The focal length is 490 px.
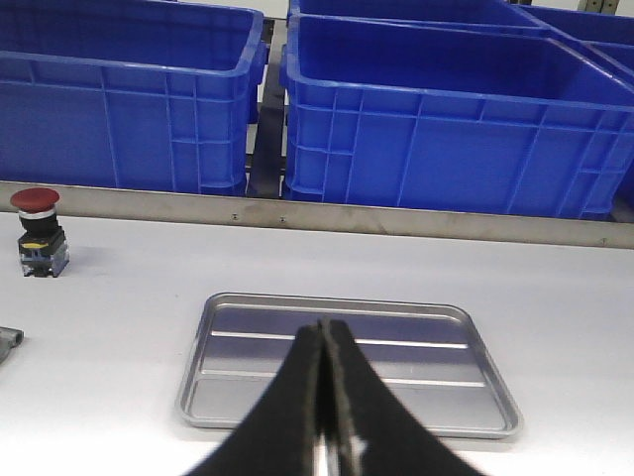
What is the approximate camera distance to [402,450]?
6.6 cm

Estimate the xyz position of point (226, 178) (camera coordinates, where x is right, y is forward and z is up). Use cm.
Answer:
(-10.2, 56.8, 5.7)

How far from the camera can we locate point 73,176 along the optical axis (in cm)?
56.5

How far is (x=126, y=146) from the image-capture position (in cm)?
54.3

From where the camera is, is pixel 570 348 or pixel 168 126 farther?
pixel 168 126

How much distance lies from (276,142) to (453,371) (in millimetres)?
433

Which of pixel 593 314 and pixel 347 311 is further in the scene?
pixel 593 314

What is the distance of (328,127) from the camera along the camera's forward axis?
534 millimetres

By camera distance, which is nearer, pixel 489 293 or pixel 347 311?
pixel 347 311

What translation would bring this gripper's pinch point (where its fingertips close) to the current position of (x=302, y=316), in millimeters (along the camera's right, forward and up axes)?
(-13, 318, -48)

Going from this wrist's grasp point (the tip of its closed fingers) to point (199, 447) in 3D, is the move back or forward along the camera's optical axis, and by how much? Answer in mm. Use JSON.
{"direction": "forward", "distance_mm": 192}

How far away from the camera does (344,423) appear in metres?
0.074

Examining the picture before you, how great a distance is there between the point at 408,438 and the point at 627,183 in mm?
701

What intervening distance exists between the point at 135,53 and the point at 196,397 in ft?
2.033

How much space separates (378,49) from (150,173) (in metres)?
0.429

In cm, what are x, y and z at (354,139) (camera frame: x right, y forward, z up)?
(4.4, 54.1, 9.7)

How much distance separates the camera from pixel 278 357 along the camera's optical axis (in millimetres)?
385

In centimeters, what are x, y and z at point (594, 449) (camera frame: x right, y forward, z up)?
(19.1, 33.5, -15.2)

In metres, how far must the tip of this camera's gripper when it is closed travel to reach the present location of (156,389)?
0.272

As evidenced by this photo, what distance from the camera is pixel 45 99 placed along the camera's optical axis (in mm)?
512

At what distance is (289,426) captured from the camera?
73 millimetres

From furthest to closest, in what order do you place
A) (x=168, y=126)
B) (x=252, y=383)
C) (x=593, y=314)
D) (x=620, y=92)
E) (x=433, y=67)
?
(x=433, y=67), (x=620, y=92), (x=168, y=126), (x=593, y=314), (x=252, y=383)

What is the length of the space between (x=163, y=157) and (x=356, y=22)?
396 mm

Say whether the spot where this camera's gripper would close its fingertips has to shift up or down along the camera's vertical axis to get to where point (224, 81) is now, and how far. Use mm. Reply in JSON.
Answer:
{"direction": "up", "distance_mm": 179}

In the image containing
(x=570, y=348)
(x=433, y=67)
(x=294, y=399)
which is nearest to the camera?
(x=294, y=399)

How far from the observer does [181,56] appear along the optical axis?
2.566 ft

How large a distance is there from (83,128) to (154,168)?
0.268ft
